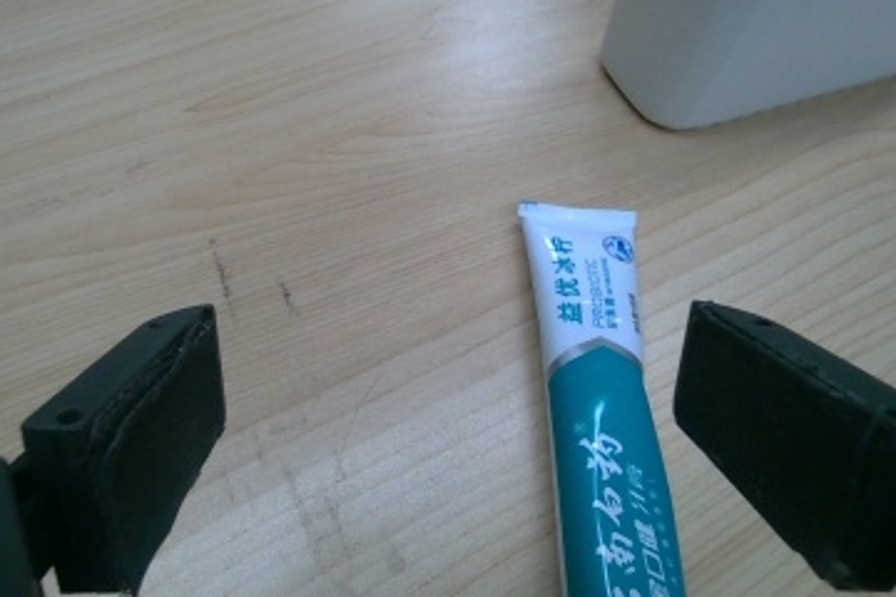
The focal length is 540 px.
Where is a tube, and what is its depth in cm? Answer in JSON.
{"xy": [618, 543], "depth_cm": 14.1}
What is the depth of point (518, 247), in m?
0.215
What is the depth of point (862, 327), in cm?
19.4
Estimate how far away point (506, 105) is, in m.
0.254
